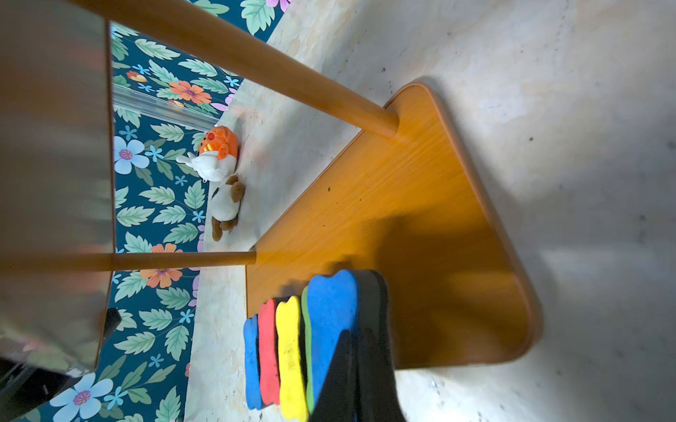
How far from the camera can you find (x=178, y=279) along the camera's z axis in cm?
67.8

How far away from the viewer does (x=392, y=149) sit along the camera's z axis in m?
0.146

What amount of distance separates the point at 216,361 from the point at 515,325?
0.473 m

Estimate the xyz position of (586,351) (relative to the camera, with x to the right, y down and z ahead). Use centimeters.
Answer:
(8.5, 4.5, 7.8)

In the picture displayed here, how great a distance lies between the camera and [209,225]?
0.611 meters

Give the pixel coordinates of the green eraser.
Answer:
(308, 354)

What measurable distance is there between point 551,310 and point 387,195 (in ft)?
0.292

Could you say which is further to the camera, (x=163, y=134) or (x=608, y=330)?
(x=163, y=134)

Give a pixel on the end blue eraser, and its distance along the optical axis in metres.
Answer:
[331, 312], 0.111 metres

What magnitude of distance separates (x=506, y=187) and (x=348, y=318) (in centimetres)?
8.6

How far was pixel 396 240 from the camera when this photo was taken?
13.7cm

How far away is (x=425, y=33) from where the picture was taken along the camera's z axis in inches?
5.62

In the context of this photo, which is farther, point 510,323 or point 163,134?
point 163,134

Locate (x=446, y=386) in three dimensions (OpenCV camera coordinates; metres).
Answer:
(0.052, 0.079, 0.114)

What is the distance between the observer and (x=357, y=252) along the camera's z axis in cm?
16.1

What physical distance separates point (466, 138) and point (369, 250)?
8.1 centimetres

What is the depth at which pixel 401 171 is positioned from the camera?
0.139 m

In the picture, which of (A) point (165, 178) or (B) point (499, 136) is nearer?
(B) point (499, 136)

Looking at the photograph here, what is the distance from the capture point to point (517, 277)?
0.294 feet

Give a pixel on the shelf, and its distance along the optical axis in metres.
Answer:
(403, 205), 0.135 metres
